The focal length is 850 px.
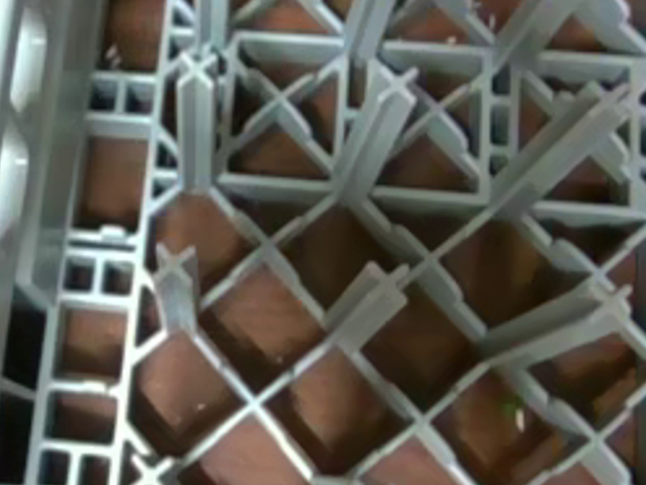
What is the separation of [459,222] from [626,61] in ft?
0.27

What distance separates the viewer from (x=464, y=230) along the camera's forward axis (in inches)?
11.96

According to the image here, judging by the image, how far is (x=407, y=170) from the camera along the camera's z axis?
0.32m

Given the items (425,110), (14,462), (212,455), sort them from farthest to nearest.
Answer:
(425,110), (212,455), (14,462)

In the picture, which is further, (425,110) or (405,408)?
(425,110)

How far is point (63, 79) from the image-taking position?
0.892ft

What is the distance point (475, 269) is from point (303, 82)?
0.291 feet

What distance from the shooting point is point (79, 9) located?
28.6cm

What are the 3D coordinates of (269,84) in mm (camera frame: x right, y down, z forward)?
(-20, -55, 305)

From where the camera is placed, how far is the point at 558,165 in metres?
0.27

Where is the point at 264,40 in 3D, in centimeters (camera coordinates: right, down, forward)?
(-2.3, -7.3, 31.6)

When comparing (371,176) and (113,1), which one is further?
(113,1)

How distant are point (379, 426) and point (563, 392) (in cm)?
6.3

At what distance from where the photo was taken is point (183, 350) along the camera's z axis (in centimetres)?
29.3

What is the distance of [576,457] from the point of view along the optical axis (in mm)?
282

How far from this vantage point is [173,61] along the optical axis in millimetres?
311

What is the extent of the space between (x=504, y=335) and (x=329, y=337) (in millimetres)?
53

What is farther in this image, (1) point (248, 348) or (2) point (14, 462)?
(1) point (248, 348)

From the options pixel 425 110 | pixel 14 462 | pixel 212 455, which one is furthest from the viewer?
pixel 425 110

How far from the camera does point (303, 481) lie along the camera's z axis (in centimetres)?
28.8

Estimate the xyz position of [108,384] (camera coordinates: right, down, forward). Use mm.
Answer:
(-72, 48, 277)

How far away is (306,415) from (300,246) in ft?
0.20

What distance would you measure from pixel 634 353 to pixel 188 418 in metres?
0.15
